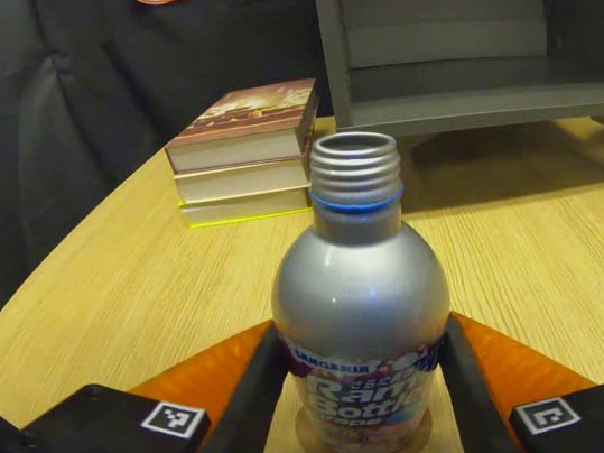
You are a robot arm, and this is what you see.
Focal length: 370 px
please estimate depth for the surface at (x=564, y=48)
15 in
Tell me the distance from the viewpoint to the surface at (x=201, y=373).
4 in
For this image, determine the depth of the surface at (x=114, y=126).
35 in
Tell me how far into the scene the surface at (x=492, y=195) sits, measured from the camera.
15 in
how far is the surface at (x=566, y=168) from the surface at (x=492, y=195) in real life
5 in
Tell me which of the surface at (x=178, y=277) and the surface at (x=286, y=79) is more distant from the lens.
the surface at (x=286, y=79)
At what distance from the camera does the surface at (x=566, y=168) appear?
15 in
